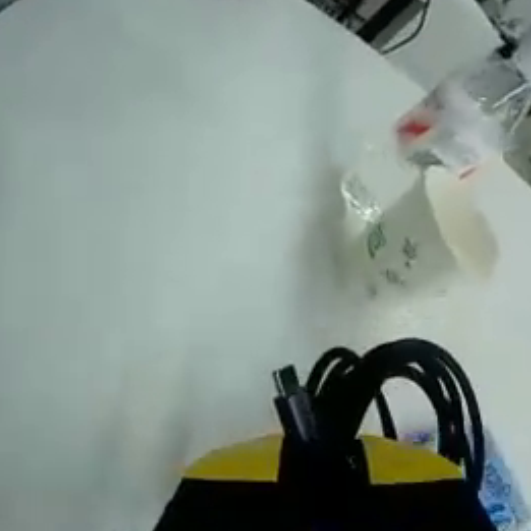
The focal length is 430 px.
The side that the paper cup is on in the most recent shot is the right.
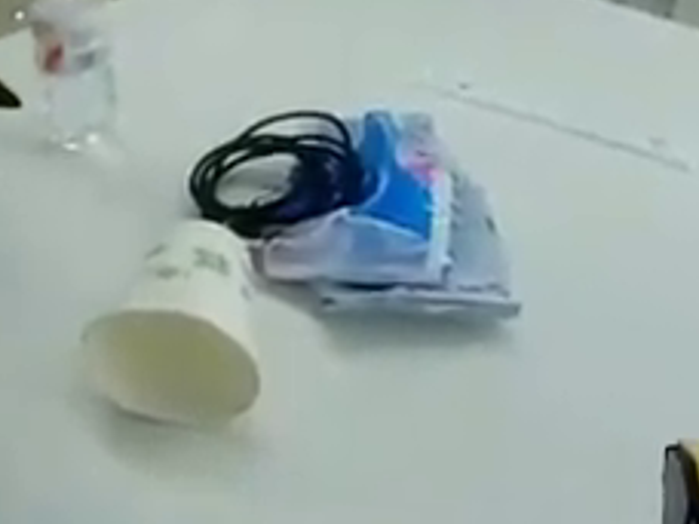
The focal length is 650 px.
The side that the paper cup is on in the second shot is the left.
